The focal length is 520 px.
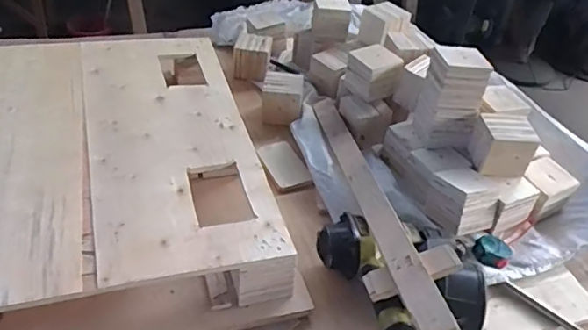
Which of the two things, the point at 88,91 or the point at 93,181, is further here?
the point at 88,91

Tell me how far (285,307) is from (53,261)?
35.0cm

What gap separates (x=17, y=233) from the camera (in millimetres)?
756

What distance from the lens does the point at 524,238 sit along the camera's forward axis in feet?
3.322

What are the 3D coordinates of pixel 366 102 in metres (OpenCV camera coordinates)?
(0.167, -0.145, 1.212)

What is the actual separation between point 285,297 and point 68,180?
1.319 ft

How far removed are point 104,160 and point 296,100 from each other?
0.473m

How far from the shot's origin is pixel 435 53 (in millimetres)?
1093

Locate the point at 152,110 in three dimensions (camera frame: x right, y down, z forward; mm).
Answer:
(-284, -110, 1051)

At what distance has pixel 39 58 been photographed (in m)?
1.112

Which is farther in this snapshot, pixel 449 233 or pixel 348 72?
pixel 348 72

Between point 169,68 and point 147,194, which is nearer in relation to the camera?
point 147,194

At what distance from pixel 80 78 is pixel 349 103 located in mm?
593

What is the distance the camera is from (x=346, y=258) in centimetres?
86.7

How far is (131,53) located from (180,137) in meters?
0.326

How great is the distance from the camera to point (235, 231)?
2.673 ft

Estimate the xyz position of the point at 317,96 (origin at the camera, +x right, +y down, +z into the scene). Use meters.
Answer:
(0.059, -0.173, 1.333)

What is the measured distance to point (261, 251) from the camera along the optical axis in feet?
2.588

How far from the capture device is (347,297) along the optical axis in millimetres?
869

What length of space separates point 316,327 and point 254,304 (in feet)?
0.342

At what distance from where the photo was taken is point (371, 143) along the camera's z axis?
3.911 feet

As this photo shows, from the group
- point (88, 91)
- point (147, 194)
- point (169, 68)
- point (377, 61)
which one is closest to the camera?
point (147, 194)

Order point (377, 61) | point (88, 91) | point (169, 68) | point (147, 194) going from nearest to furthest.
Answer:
1. point (147, 194)
2. point (88, 91)
3. point (377, 61)
4. point (169, 68)
